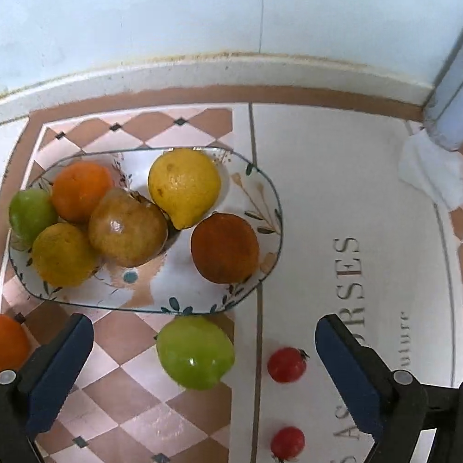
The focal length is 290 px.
In this photo, the way the green apple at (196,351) must go, left or right, to reach the bright orange at (3,345) is left.
In the image, the bright orange at (3,345) is, relative to the lemon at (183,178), on the left.
The answer for where the green apple is vertically in the image relative to the lemon is down.
Toward the bright orange at (3,345), the lemon must move in the image in this vertical direction: down.
